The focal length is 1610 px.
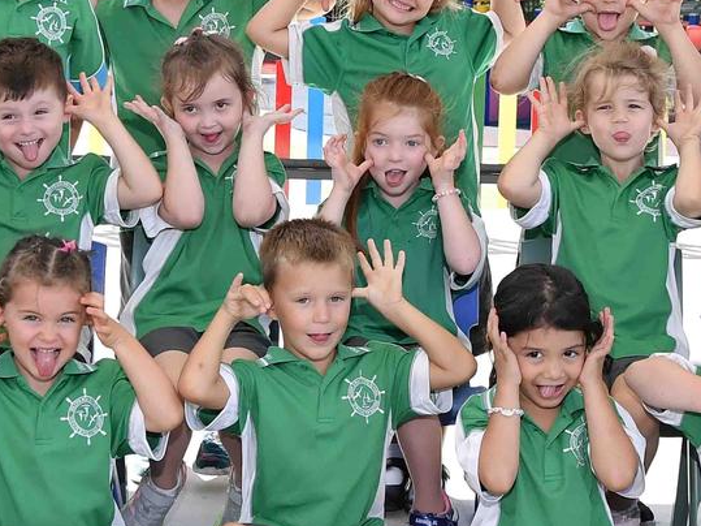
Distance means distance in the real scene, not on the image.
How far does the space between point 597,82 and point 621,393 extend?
2.89ft

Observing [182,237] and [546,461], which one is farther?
[182,237]

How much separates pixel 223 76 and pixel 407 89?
0.53 m

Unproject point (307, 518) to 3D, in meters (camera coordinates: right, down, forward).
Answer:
(-0.11, 0.63, 4.01)

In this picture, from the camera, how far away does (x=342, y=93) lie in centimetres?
504

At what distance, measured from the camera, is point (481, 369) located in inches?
264

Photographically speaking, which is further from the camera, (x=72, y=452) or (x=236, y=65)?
(x=236, y=65)

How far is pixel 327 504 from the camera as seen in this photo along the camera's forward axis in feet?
13.2

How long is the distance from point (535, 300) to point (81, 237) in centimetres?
136

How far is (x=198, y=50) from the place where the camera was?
4563 mm

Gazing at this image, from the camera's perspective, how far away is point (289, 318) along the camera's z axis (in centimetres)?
405

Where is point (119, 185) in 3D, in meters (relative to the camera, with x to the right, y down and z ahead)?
(-0.65, -0.22, 4.46)

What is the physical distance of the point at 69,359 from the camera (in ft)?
13.0

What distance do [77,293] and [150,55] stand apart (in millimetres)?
1542

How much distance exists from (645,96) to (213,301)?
4.42ft

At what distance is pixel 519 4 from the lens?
548 centimetres

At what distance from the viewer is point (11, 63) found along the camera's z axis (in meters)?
4.29

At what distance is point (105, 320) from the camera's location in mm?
3832

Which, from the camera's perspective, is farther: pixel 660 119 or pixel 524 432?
pixel 660 119

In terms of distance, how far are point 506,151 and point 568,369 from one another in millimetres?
6341

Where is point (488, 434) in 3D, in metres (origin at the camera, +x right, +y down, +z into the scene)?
(0.33, 0.41, 3.88)
